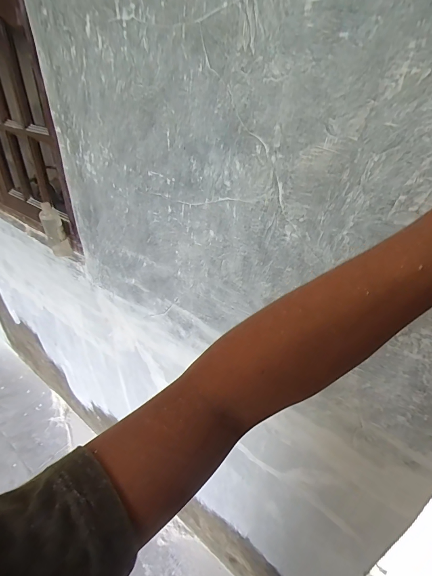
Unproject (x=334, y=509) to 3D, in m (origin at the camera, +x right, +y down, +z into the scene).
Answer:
(0.234, 0.436, 0.632)

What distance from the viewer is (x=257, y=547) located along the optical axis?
95.3cm

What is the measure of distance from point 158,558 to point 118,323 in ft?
3.365

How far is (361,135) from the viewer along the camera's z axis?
0.336 metres

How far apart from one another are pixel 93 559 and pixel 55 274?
1.025 metres

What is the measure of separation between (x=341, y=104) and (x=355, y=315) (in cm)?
25.1

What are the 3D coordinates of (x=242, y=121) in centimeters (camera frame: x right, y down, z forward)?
(3.4, -21.5, 41.4)

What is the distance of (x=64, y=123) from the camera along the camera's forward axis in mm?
644

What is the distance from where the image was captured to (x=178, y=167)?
0.514 meters

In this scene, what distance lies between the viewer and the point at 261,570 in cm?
102.3

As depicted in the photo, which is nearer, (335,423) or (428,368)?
(428,368)

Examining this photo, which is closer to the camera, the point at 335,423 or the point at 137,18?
the point at 137,18

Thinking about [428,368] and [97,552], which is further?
[428,368]

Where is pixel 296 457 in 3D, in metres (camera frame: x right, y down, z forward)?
(0.161, 0.335, 0.636)

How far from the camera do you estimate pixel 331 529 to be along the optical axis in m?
0.673

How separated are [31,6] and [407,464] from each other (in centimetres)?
96.5

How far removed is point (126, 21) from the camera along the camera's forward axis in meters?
0.456

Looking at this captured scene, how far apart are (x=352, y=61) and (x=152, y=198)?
0.367m

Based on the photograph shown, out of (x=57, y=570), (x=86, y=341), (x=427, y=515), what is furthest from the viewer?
(x=427, y=515)

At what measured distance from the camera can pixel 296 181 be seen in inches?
15.85

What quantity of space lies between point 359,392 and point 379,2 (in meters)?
0.455

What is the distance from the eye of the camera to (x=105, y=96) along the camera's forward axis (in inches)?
21.68

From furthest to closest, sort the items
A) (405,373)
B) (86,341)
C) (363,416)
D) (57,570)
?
(86,341) > (363,416) > (405,373) > (57,570)
